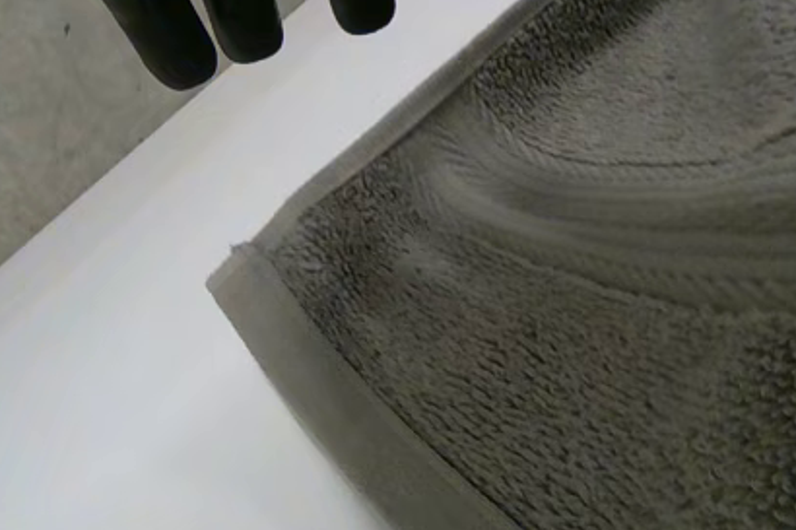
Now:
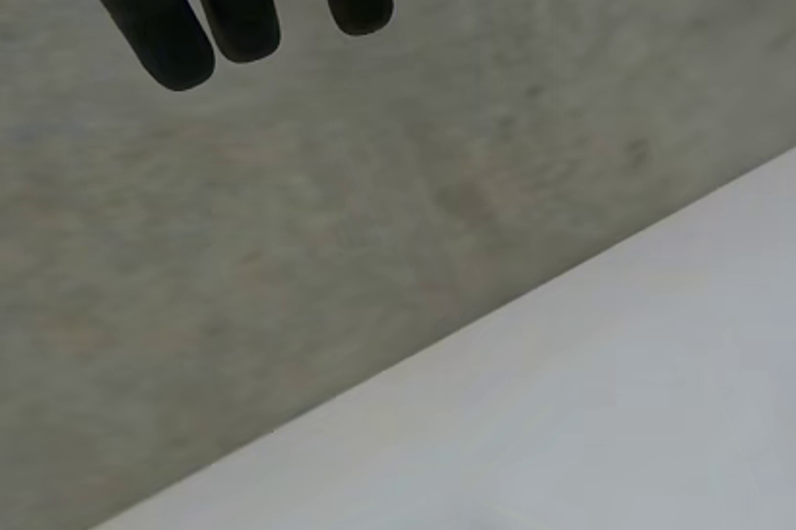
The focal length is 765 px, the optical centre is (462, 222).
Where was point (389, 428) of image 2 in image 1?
[266, 85]
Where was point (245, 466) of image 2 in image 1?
[130, 172]
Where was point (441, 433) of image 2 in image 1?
[320, 64]
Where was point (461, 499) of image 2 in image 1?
[354, 92]
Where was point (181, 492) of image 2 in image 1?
[71, 214]
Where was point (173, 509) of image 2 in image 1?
[68, 228]
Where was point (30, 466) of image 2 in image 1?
out of view
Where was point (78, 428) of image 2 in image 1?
out of view
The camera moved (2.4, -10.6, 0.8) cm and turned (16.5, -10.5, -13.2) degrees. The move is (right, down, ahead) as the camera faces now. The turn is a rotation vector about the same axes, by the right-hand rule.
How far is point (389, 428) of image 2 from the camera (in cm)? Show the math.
In image 1: (266, 85)
Lens distortion: small
Without the rotation = (266, 85) rotated by (-16.5, 10.5, 13.2) degrees = (422, 283)
Shift in y = 283 - 428 = -145 px
Pixels from centre = 283 - 222 = 61 px
Depth = (focal length * move down - pixels from centre * move ahead) / shift = (765 * (-10.6) - 61 * 0.8) / (-145) = (-8109 - 48.8) / (-145) = -8157.8 / (-145) = 56.3 cm
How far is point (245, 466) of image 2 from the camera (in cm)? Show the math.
In image 1: (130, 172)
Lens distortion: small
Without the rotation = (130, 172) rotated by (-16.5, 10.5, 13.2) degrees = (277, 334)
Shift in y = 334 - 466 = -132 px
Pixels from centre = 334 - 222 = 112 px
Depth = (focal length * move down - pixels from centre * move ahead) / shift = (765 * (-10.6) - 112 * 0.8) / (-132) = (-8109 - 89.6) / (-132) = -8198.6 / (-132) = 62.1 cm
